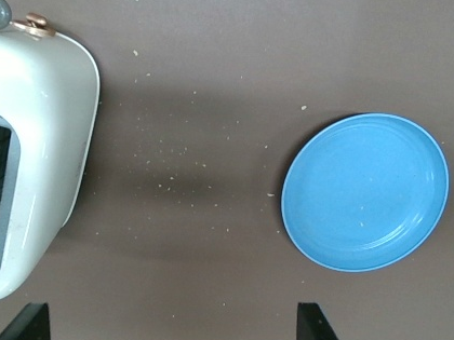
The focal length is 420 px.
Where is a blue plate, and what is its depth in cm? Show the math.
Pixel: (364, 194)
Edges: (282, 192), (446, 192)
Size in the image = 446 − 282 = 164 px
True size ≈ 19.7 cm
Distance = focal length × true size ÷ size in the image = 420 × 19.7 ÷ 164 = 50.5 cm
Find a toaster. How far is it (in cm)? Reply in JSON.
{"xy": [16, 83], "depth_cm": 29.6}
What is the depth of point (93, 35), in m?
0.44
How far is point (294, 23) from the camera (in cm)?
45.1
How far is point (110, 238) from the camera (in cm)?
51.2
